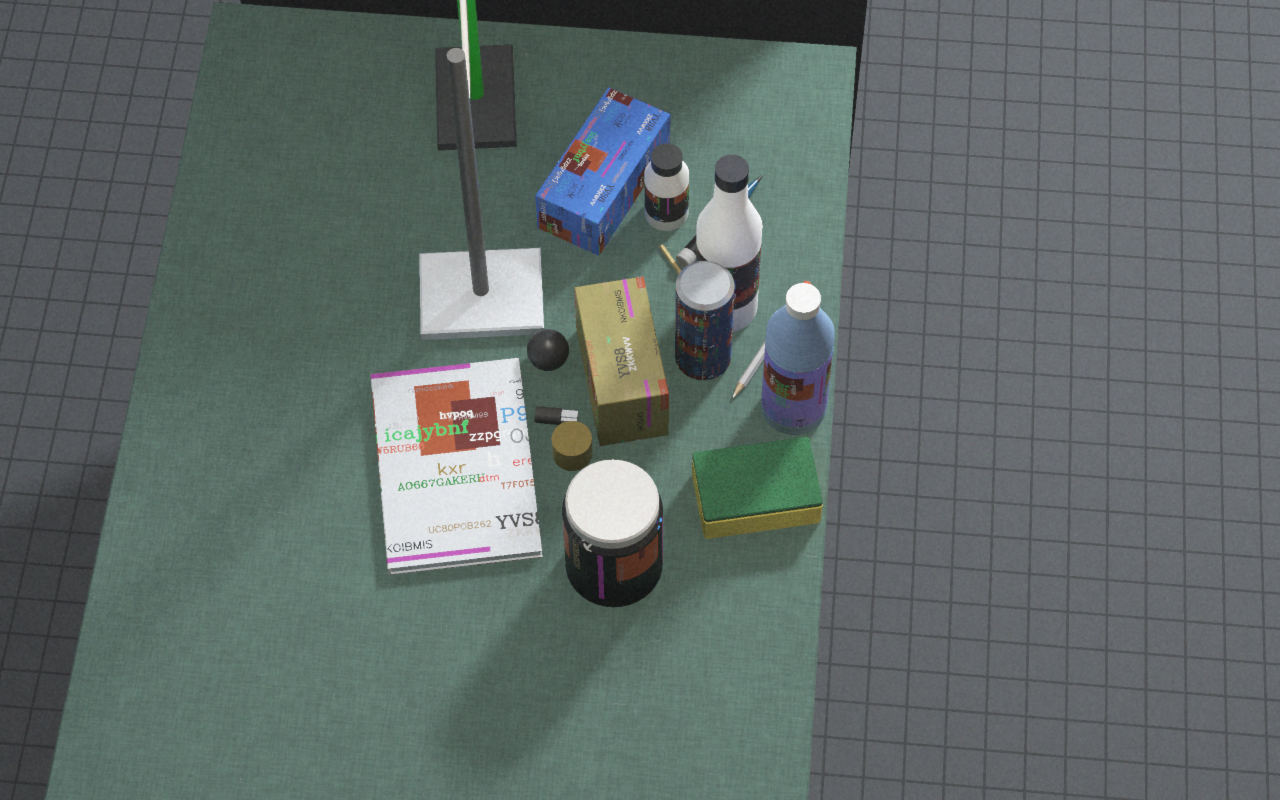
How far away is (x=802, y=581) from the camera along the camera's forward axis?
96.02 inches

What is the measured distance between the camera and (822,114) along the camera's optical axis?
8.837ft

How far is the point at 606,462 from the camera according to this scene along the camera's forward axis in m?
2.353

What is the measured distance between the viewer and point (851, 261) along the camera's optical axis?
3.713 meters

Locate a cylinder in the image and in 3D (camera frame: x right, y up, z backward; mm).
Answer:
[572, 445], at (-62, -42, -2476)

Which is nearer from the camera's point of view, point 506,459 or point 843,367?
point 506,459

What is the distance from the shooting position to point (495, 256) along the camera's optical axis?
8.513 feet

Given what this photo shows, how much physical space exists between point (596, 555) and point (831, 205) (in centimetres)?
49.9

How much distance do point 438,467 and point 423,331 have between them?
146 millimetres

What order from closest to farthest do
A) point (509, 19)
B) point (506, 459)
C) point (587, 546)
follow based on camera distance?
point (587, 546), point (506, 459), point (509, 19)

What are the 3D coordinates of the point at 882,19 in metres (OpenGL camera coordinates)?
(0.352, 0.552, -3.918)

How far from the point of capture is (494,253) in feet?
8.519

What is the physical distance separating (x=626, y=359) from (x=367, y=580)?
0.309 metres

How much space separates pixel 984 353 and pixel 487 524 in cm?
134.1

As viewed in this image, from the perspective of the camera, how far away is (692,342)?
248.2 cm

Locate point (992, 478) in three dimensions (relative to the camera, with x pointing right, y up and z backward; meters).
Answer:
(0.463, -0.103, -3.545)

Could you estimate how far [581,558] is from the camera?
2356 millimetres

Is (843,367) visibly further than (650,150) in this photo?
Yes
